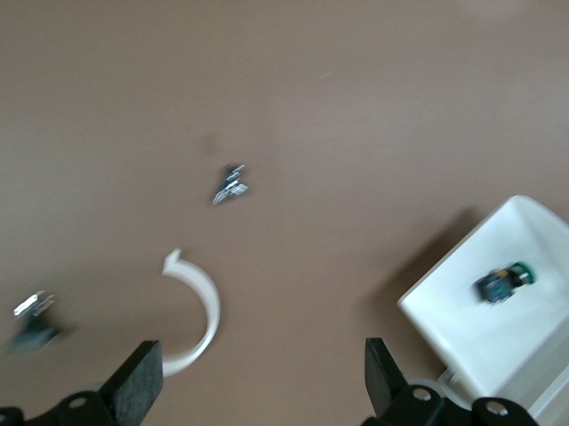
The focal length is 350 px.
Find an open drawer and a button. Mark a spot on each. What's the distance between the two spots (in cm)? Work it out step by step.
Open drawer: pixel (462, 329), depth: about 60.6 cm
Button: pixel (502, 280), depth: about 57.9 cm
Offset in the image plane: about 10.7 cm
Depth offset = 60.6 - 57.9 = 2.7 cm
Distance = sqrt(offset in the image plane^2 + depth offset^2) = sqrt(10.7^2 + 2.7^2) = 11.0 cm
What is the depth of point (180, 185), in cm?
51.1
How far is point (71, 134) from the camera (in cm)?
47.8
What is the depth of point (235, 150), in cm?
52.3
